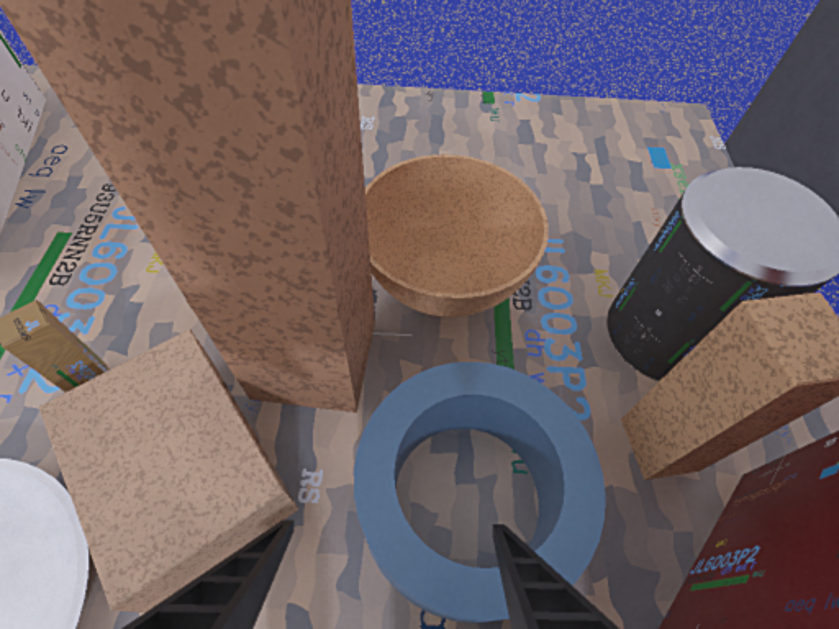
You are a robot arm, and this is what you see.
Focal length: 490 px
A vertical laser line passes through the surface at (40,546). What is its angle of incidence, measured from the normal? 0°
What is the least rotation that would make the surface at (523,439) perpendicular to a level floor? 0°
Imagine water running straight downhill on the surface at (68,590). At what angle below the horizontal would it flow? 39°
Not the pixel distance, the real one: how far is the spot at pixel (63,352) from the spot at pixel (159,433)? 6.8 cm
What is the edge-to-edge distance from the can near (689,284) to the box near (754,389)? 1.6 cm
